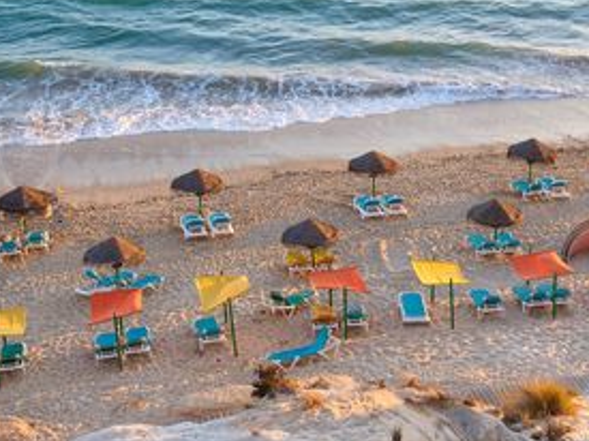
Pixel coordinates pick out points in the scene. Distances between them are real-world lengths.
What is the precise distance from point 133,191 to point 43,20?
14.2 m

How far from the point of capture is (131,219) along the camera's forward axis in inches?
894

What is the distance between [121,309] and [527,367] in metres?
6.68

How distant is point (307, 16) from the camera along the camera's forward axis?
121ft

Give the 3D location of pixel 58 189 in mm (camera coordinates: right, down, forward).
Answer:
(-5613, -743, 24664)

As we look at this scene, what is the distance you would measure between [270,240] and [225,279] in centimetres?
409

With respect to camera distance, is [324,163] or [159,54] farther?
[159,54]

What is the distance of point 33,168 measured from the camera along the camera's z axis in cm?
2598

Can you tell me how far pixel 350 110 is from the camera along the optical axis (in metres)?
29.8

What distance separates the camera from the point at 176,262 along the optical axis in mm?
20581

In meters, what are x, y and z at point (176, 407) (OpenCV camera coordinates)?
(-1.53, 2.44, 13.34)

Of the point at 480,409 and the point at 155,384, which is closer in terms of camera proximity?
the point at 480,409

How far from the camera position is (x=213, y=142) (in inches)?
1084

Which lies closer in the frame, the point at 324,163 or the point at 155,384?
the point at 155,384

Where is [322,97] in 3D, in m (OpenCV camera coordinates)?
(0.86, -3.73, 30.68)

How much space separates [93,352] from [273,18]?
21.6 m

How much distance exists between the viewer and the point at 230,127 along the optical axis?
28569 mm

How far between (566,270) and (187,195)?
978 cm

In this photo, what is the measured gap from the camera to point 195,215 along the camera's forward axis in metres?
22.6

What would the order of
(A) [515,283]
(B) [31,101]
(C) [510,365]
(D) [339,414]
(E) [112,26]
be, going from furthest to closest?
(E) [112,26]
(B) [31,101]
(A) [515,283]
(C) [510,365]
(D) [339,414]

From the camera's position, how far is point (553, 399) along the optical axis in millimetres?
12093

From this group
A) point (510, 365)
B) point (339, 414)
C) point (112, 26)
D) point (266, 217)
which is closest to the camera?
point (339, 414)

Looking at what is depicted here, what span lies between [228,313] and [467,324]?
4190mm
